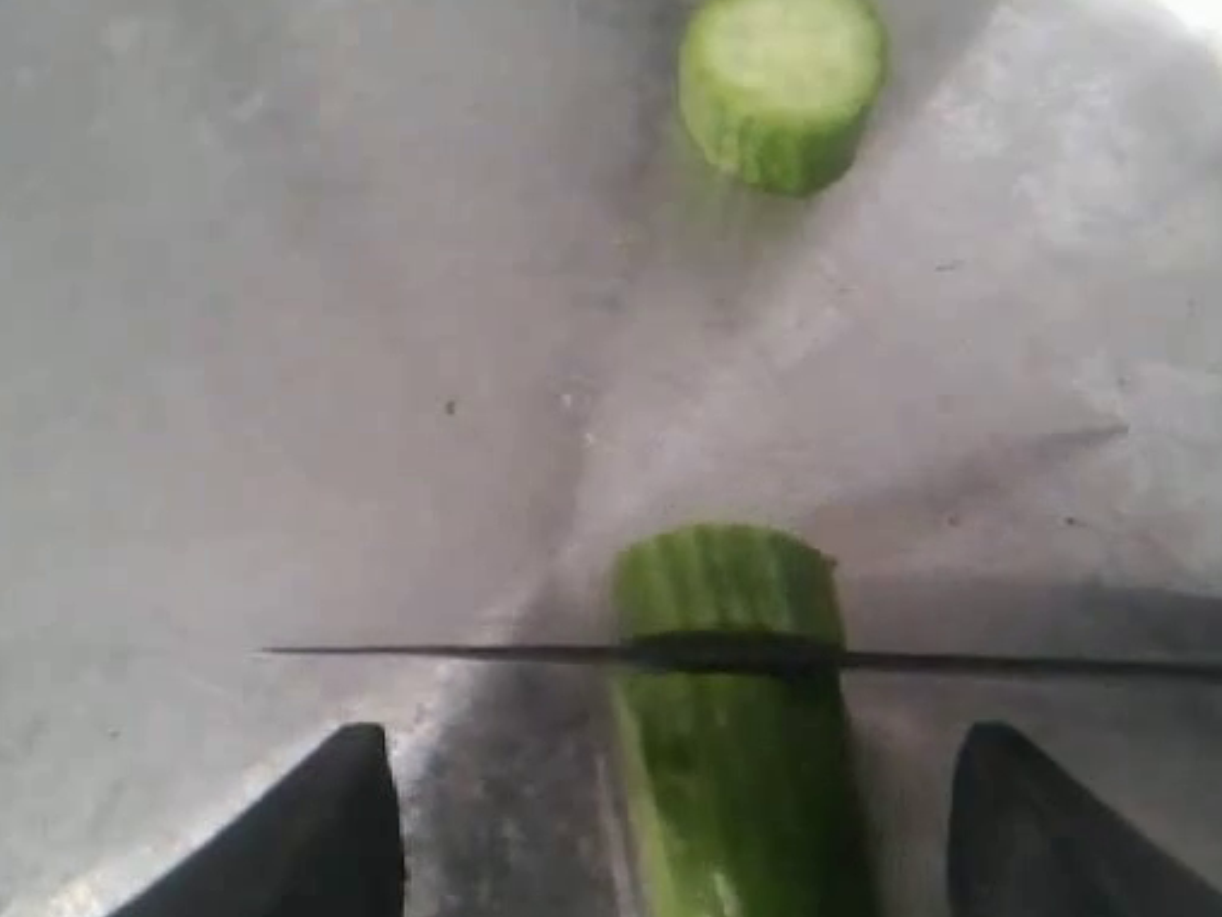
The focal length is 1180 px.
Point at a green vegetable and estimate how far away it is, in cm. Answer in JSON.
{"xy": [780, 66], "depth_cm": 14.8}
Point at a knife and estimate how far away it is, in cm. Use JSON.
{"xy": [679, 651], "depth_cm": 13.3}
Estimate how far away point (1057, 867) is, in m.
0.092
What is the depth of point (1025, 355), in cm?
15.7
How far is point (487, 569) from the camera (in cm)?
14.5
